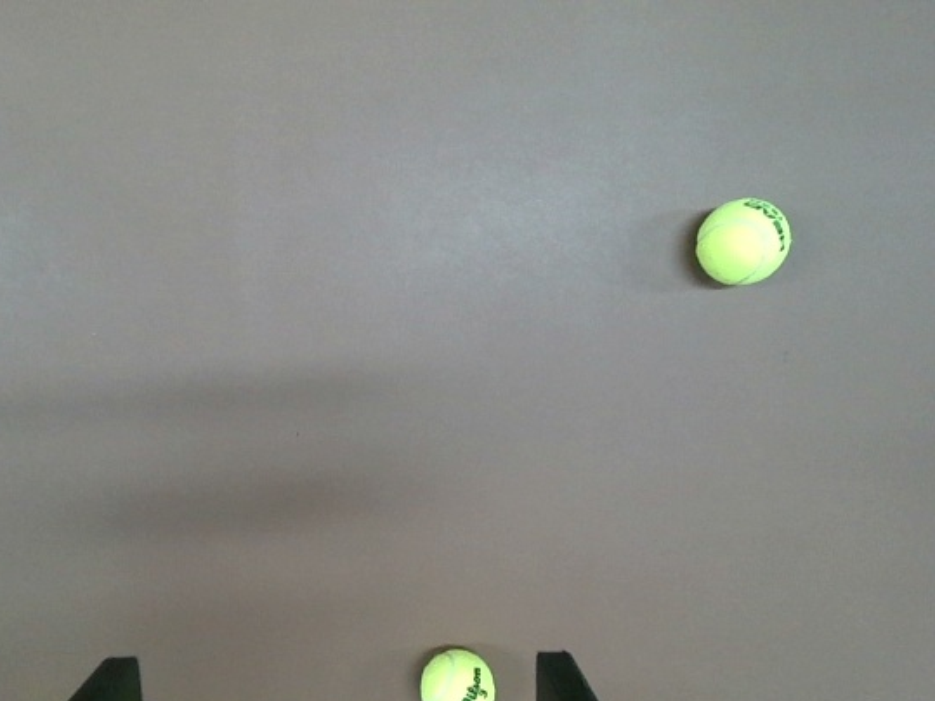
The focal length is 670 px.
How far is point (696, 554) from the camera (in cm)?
62.1
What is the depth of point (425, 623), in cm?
64.2
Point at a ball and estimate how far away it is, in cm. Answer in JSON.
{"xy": [745, 242], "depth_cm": 50.8}
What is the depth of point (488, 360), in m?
0.59
